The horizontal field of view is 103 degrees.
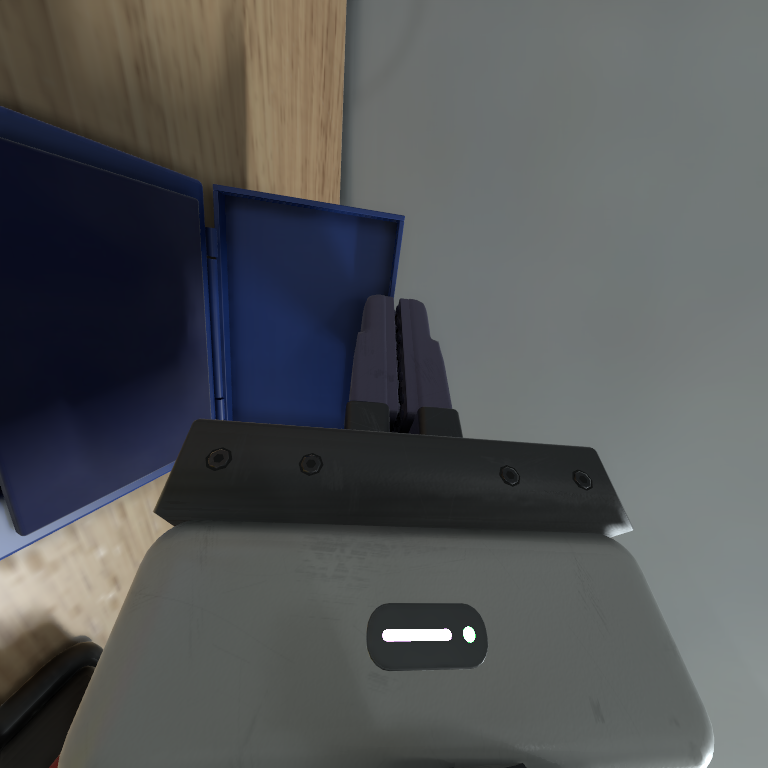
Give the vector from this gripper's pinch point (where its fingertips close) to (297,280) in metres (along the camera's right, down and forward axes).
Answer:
(-0.039, -0.023, 0.001)

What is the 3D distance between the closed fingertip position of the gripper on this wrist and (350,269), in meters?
0.03

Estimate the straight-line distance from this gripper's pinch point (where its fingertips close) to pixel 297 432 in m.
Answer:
0.07

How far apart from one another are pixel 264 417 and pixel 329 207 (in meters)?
0.10

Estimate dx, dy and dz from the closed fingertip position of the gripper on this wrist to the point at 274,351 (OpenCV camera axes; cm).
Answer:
(-5.2, 0.6, 1.0)

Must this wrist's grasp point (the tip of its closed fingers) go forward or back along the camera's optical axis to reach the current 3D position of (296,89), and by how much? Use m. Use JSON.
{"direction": "forward", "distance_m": 0.024}

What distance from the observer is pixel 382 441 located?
6.8 cm

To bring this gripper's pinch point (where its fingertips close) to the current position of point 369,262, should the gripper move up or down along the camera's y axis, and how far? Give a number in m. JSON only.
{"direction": "up", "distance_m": 0.031}

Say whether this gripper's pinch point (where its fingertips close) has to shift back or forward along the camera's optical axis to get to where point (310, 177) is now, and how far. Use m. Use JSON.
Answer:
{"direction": "forward", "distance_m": 0.050}

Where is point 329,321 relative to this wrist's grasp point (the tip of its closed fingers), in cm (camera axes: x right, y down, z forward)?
(-2.7, -0.7, 0.8)

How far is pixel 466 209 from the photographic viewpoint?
0.20 meters

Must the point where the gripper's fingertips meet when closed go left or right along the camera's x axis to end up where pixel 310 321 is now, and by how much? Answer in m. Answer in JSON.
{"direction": "left", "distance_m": 0.035}

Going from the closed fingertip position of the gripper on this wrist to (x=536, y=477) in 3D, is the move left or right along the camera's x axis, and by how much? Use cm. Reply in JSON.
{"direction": "right", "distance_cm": 3.2}

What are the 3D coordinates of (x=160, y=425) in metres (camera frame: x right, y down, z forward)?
(-0.081, 0.015, 0.111)

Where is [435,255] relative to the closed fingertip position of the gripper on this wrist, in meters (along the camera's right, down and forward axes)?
(0.035, -0.071, 0.088)

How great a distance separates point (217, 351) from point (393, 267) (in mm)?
83

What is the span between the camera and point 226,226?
4.79 inches

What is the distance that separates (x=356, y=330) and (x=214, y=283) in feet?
0.20

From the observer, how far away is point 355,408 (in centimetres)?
7.8

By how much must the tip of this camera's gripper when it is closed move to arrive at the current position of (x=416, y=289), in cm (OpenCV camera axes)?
(2.3, -5.0, 10.2)
